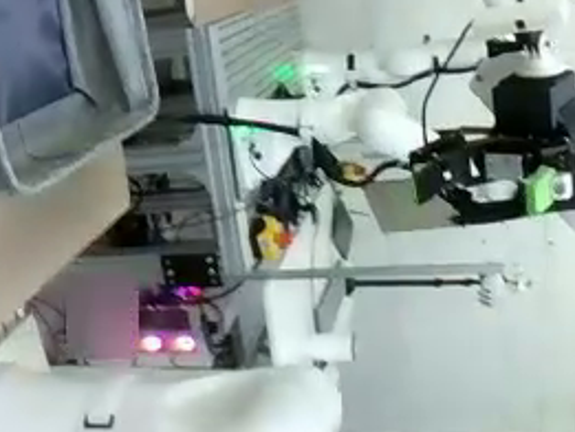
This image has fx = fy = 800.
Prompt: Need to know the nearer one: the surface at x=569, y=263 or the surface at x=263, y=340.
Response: The surface at x=263, y=340

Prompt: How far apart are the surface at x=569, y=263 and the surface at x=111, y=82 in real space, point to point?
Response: 9.3 feet

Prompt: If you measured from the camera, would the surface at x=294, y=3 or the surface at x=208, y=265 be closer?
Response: The surface at x=208, y=265

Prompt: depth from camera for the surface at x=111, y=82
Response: 2.7 feet

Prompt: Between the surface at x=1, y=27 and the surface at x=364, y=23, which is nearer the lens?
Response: The surface at x=1, y=27

